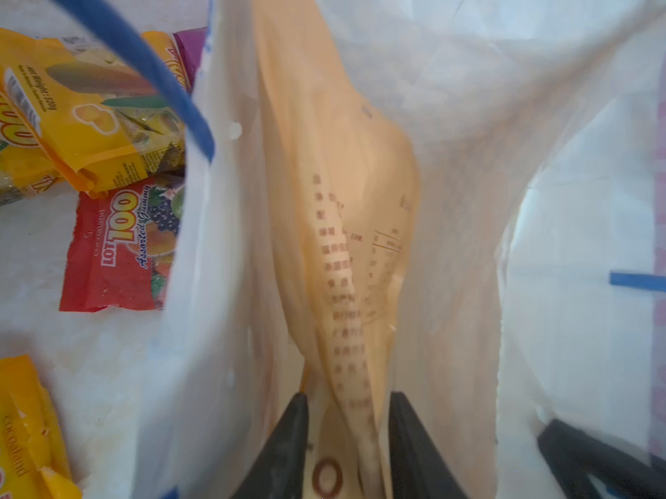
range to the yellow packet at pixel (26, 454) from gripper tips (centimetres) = 28
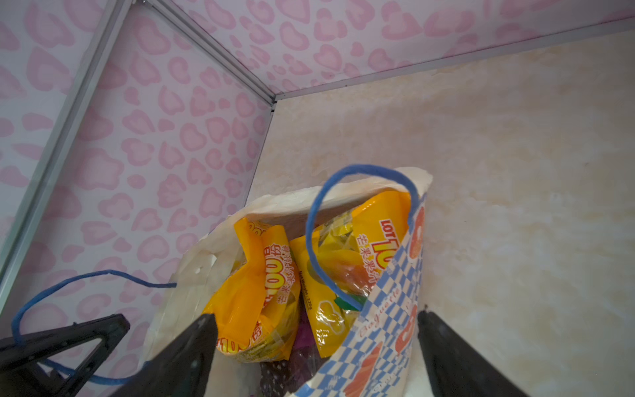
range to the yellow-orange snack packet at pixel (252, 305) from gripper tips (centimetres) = 14
